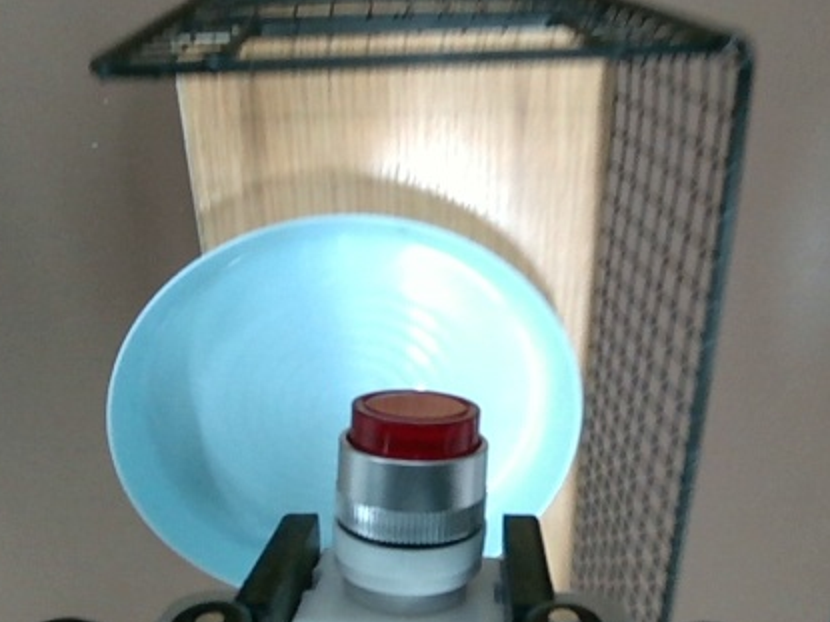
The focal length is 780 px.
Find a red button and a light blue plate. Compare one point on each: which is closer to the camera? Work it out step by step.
Red button: at (411, 475), depth ≈ 13.2 cm
Light blue plate: at (241, 375), depth ≈ 31.1 cm
Comparison: 13.2 < 31.1
Closer: red button
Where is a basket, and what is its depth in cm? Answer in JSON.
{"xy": [671, 307], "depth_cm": 50.0}
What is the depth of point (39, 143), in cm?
41.3
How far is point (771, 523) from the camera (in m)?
0.601
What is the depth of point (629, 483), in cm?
56.6
